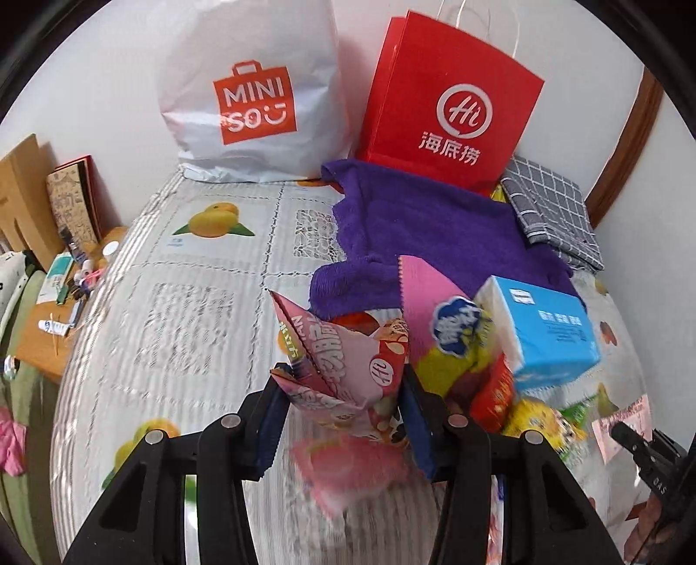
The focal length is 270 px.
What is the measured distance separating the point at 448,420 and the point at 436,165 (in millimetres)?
372

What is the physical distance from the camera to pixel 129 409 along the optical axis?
5.22 inches

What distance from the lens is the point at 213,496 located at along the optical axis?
44mm

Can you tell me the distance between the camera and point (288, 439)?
15.3cm

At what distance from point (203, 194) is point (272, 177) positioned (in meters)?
0.094

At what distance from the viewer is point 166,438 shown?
0.203 ft

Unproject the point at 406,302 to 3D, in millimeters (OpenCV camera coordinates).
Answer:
(42, 1, 171)

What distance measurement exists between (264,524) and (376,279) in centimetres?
19.2

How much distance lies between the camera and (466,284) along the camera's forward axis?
265mm

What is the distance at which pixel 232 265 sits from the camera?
22.6 cm

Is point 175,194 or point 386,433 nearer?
point 386,433

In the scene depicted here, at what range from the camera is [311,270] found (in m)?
0.240

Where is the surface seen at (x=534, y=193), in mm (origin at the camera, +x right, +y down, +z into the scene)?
(375, -212, 392)

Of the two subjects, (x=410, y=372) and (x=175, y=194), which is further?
(x=175, y=194)

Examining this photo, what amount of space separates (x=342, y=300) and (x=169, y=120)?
314 mm

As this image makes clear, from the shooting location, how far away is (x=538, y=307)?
0.620 ft

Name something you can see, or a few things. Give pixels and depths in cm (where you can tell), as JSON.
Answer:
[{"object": "pink snack packet", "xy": [344, 360], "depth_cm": 9.7}, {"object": "cluttered wooden desk", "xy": [42, 345]}]
